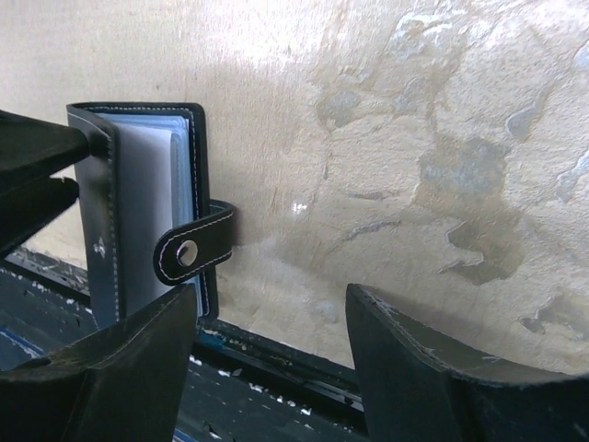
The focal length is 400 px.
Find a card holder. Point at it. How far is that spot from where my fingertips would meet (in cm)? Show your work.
Where the fingertips would meet: at (269, 297), depth ≈ 14.8 cm
Card holder: at (156, 183), depth ≈ 16.4 cm
Ahead = object depth - fingertip depth = 16.4 - 14.8 = 1.6 cm
Right of the fingertips ≈ -4.6 cm
Down from the fingertips ≈ -4.4 cm
Total distance = √(ahead² + right² + down²) = √(1.6² + (-4.6)² + (-4.4)²) = 6.6 cm
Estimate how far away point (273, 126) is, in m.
0.150
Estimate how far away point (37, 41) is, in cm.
20.5
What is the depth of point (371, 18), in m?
0.122
